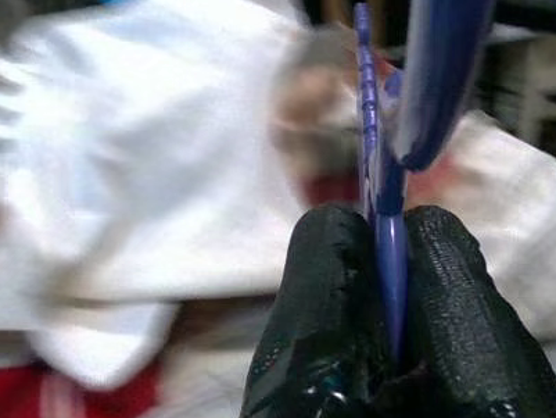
[request] depth from camera for the surface at x=183, y=197
Reply in plain English.
[reply] I'd say 0.270 m.
[request] Which sits closer to the camera, the surface at x=311, y=45 or the surface at x=11, y=290, in this frame? Reply in plain English.
[reply] The surface at x=11, y=290 is closer to the camera.
[request] Is the surface at x=81, y=354 more in the foreground than the surface at x=176, y=106?
[reply] Yep.
